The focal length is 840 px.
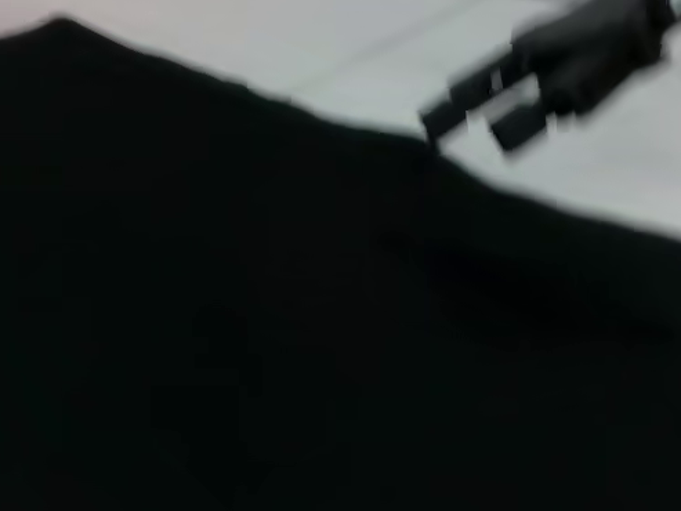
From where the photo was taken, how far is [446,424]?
36.1cm

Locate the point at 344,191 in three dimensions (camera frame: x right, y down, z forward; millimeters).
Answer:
(3, -40, 525)

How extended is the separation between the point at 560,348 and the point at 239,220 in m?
0.196

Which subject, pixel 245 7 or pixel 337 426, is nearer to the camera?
pixel 337 426

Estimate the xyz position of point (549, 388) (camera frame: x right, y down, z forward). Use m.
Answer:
(0.094, 0.060, 0.384)

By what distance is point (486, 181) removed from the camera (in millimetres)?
545

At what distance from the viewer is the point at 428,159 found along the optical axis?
1.834 feet

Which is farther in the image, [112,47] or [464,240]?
[112,47]

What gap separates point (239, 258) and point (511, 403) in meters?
0.167

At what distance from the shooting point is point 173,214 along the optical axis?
19.34 inches

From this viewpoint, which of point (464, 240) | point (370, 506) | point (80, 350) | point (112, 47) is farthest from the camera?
point (112, 47)

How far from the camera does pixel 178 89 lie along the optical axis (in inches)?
25.27

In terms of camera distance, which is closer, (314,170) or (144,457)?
(144,457)

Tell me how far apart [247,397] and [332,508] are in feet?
0.230

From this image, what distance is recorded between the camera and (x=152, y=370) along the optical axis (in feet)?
1.244

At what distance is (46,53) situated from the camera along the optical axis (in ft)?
2.249

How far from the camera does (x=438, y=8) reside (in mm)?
872

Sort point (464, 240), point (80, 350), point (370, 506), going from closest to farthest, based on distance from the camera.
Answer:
point (370, 506) < point (80, 350) < point (464, 240)

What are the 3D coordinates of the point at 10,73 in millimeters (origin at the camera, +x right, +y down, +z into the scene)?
(-253, -140, 645)

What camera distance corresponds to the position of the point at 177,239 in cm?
47.0

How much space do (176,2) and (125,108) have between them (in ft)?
0.876

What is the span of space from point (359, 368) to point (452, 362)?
0.144 feet

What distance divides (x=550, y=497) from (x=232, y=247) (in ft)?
0.718
